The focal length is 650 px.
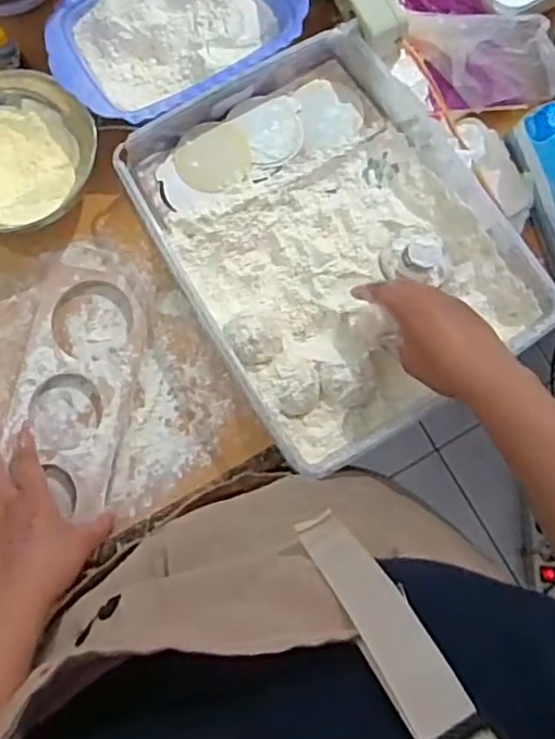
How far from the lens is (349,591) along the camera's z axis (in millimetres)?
267

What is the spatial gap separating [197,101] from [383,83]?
0.193m

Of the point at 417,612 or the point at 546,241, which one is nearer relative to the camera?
the point at 417,612

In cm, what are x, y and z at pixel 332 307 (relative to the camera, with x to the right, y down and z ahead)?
(5.1, -6.2, 62.4)

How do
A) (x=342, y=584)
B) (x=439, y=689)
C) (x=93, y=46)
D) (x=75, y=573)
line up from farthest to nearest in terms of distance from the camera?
1. (x=93, y=46)
2. (x=75, y=573)
3. (x=342, y=584)
4. (x=439, y=689)

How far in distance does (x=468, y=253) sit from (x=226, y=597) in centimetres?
45.0

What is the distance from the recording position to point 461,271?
63.6 centimetres

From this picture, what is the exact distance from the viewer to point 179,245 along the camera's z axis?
61.7 cm

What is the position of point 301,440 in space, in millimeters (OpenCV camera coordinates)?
(20, 59, 614)

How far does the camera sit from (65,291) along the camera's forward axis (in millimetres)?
623

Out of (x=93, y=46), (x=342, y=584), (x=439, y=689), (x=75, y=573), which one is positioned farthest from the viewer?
(x=93, y=46)

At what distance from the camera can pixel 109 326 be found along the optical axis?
0.638 metres

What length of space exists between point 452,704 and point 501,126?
609 mm

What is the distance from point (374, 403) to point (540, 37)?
0.376 m

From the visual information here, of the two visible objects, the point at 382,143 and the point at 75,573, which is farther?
the point at 382,143

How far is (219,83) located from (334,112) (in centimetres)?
12.5

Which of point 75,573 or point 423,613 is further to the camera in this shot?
point 75,573

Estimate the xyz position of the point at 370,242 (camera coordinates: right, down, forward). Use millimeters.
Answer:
(91, -127, 642)

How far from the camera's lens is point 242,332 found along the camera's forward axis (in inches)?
23.49

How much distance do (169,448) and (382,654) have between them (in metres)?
0.408

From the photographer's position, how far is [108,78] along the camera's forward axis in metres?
0.642

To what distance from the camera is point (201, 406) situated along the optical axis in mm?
634

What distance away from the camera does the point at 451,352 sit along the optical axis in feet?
1.742
